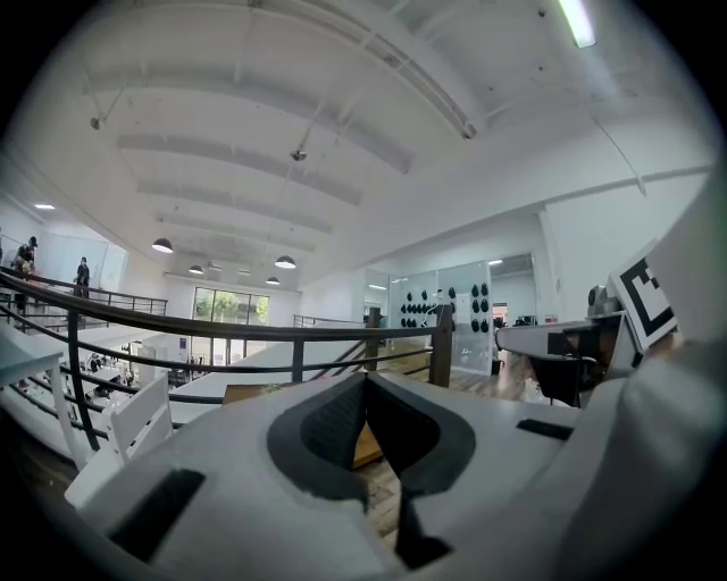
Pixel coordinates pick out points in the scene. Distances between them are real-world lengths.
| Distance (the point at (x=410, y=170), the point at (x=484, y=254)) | 2.3m |
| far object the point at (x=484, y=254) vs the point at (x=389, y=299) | The point at (x=389, y=299) |
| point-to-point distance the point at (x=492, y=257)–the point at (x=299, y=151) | 3.9m |
